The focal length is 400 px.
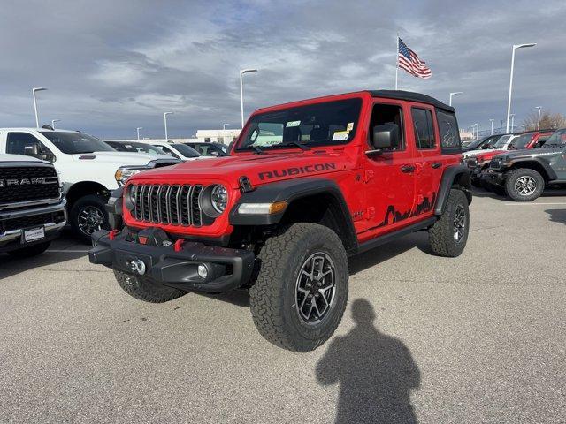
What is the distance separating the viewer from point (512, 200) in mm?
10211

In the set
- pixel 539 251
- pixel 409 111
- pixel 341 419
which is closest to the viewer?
pixel 341 419

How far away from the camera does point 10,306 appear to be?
3873mm

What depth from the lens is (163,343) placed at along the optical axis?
3039 millimetres

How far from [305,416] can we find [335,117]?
260 centimetres

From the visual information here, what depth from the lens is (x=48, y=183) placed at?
207 inches

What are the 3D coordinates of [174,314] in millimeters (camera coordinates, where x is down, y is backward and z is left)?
(914, -3535, 961)

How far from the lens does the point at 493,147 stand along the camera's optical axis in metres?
14.1

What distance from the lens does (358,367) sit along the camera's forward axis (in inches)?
103

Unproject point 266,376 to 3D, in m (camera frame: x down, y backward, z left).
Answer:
(1.06, -2.57, 0.11)

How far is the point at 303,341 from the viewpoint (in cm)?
273

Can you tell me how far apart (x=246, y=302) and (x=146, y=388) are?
4.52 feet

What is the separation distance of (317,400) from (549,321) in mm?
2105

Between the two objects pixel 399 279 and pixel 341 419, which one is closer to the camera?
pixel 341 419

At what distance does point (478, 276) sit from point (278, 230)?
105 inches

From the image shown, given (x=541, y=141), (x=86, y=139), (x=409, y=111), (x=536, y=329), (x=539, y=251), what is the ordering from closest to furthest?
(x=536, y=329) < (x=409, y=111) < (x=539, y=251) < (x=86, y=139) < (x=541, y=141)

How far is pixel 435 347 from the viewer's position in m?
2.83

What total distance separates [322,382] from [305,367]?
7.8 inches

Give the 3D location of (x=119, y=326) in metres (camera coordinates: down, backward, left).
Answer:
(0.96, -3.35, 1.37)

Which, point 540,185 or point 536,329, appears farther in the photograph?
point 540,185

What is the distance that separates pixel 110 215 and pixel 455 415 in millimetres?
3001

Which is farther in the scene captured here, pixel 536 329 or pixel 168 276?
pixel 536 329

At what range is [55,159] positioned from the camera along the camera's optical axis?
6.53 metres
